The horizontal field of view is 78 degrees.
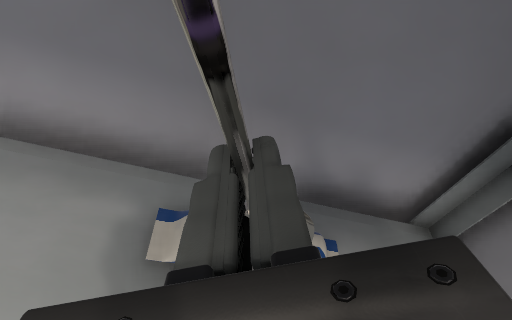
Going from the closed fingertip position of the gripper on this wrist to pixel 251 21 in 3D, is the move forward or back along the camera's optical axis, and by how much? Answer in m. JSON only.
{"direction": "forward", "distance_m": 0.114}

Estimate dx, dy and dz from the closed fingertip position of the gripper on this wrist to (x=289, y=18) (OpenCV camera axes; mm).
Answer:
(32, -122, 113)

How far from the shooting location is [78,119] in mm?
342

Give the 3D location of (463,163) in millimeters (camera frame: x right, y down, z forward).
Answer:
(258, 4, 392)

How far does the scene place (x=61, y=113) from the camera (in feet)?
1.102

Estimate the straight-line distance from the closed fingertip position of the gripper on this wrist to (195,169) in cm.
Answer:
25.6

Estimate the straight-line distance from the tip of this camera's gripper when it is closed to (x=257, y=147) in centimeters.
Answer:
1.9

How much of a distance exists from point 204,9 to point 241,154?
57mm

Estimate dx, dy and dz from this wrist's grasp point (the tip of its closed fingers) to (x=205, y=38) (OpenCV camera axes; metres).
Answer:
(-0.012, -0.042, -0.053)

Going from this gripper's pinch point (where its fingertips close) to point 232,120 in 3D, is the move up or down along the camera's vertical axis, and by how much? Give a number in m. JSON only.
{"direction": "up", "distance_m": 0.018}

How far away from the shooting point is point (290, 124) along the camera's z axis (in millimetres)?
347

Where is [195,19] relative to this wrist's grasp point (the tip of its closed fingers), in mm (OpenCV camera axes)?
(-15, -46, -56)

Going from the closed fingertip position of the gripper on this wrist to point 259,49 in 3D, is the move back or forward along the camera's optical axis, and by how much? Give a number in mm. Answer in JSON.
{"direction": "forward", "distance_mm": 132}

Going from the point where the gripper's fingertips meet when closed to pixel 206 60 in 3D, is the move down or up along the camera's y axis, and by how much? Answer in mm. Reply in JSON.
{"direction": "up", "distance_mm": 36}

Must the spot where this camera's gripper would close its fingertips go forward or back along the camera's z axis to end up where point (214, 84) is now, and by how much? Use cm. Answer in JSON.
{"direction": "back", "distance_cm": 4.3}

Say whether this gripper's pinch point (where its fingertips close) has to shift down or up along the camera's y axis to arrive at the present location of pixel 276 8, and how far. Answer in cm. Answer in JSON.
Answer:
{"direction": "up", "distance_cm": 12.8}

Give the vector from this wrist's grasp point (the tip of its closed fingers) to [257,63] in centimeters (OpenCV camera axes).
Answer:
(0.5, -9.3, 14.2)

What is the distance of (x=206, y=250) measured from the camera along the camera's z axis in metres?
0.087
